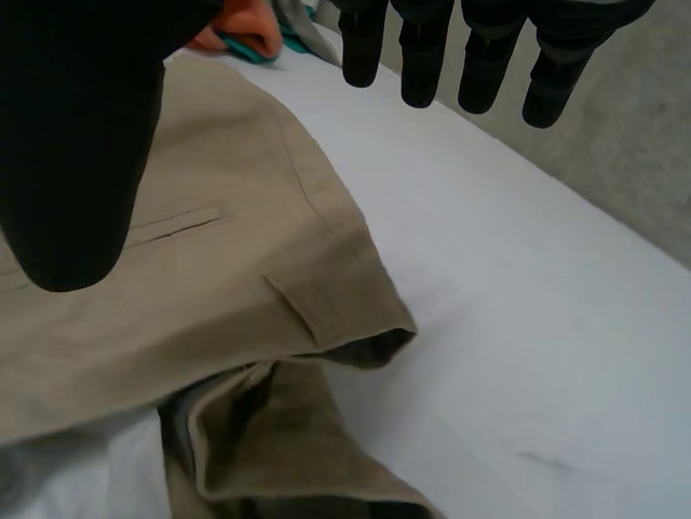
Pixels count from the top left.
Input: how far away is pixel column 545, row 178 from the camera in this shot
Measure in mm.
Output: 657
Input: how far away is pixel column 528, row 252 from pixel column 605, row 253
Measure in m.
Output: 0.146
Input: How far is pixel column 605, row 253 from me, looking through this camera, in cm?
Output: 51.3
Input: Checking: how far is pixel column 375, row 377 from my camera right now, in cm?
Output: 25.6
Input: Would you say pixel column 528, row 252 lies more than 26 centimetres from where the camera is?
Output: Yes
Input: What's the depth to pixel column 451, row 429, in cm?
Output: 24.6
